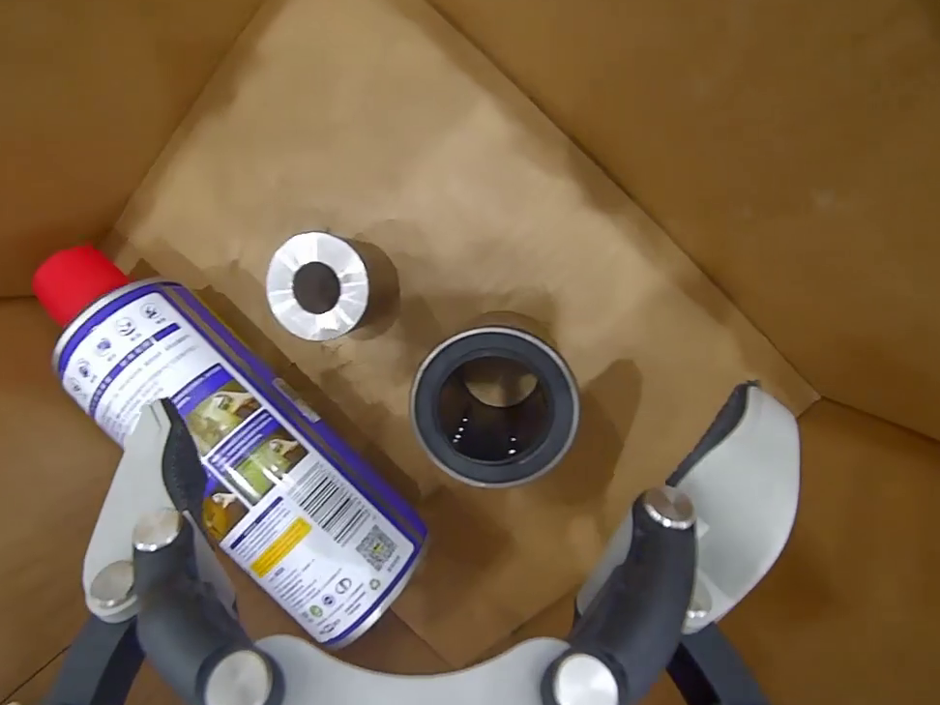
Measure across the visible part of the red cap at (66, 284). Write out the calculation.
Physical size ≈ 3.1 cm
Endpoints: (41, 302), (107, 257)
Size in the image = √((107 - 41)² + (302 - 257)²) = 80 px
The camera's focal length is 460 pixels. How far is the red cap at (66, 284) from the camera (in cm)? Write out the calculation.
Distance = focal length × physical size / size in the image = 460 × 3.1 / 80 = 17.8 cm
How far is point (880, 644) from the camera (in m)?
0.102
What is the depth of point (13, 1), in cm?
12.1
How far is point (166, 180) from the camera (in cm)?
21.6
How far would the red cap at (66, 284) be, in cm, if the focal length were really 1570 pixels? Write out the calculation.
Distance = focal length × physical size / size in the image = 1570 × 3.1 / 80 = 60.8 cm
